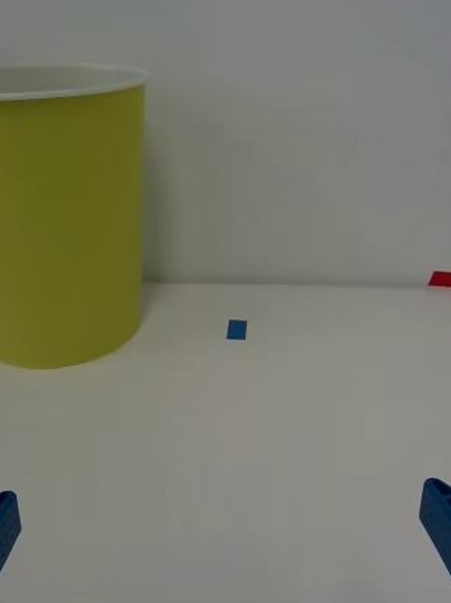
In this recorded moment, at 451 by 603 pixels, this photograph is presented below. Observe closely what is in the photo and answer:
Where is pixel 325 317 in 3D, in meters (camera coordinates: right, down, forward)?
(0.106, 0.018, 0.582)

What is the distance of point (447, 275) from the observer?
63.7 centimetres

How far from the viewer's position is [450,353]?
52.3cm

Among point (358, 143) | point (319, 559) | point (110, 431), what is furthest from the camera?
point (358, 143)

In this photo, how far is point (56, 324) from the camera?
47.0 centimetres

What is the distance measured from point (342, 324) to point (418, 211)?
15.2 centimetres

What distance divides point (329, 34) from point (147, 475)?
1.380ft

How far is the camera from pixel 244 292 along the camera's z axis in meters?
0.630

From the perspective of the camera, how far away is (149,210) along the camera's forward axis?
0.612m

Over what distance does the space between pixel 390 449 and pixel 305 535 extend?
0.356 feet

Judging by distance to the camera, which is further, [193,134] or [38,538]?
[193,134]

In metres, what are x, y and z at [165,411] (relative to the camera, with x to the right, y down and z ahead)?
(-0.048, 0.090, 0.438)

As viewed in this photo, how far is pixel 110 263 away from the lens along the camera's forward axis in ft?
1.560

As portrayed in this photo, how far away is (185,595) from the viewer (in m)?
0.294

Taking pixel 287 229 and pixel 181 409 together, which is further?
pixel 287 229

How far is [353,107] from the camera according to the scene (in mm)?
550

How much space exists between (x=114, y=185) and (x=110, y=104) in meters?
0.064
